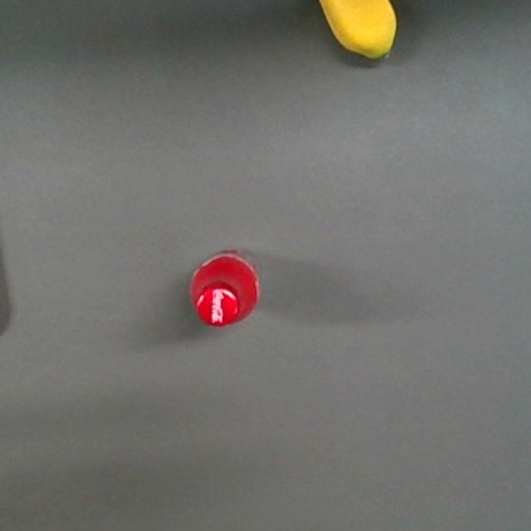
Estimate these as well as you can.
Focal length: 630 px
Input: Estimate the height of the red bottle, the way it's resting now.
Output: 18.4 cm
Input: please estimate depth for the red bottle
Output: 39.9 cm
